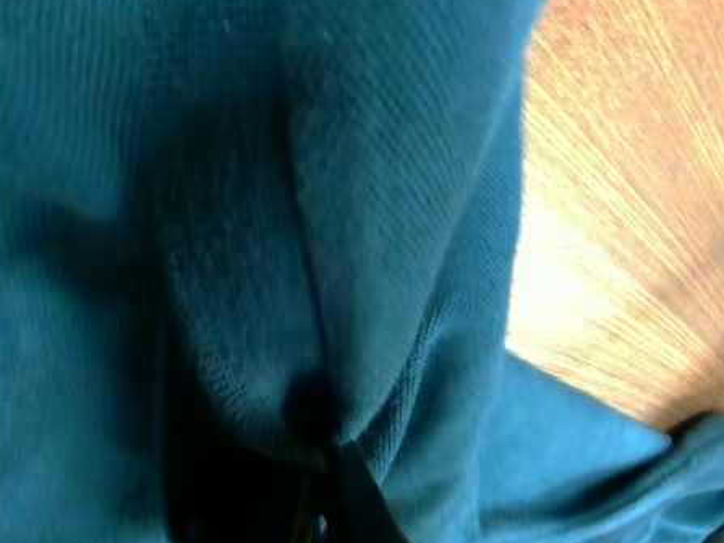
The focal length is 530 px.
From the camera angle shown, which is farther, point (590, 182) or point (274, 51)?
point (590, 182)

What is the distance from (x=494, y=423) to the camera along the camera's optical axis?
18.7 centimetres

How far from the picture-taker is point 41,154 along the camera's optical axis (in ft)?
0.260

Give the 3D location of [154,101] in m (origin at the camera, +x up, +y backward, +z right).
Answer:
(0.029, -0.087, -0.035)

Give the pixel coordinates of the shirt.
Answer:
(292, 224)

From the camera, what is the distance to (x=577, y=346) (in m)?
0.212

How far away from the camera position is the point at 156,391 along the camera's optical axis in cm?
10.2

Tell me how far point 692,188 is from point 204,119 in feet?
0.668

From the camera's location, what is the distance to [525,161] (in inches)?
5.81

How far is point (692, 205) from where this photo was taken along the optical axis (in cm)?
22.3

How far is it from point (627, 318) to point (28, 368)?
221mm

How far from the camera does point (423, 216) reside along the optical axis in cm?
10.8

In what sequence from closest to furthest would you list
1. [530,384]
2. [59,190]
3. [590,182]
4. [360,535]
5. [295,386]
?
[360,535] < [59,190] < [295,386] < [590,182] < [530,384]

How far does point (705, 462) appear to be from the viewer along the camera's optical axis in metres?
0.325

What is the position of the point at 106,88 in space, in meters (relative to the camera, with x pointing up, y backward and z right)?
(0.030, -0.082, -0.041)

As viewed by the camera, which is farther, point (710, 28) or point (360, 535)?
point (710, 28)

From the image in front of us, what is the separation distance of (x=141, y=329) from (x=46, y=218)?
0.087 feet

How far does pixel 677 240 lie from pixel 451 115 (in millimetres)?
170
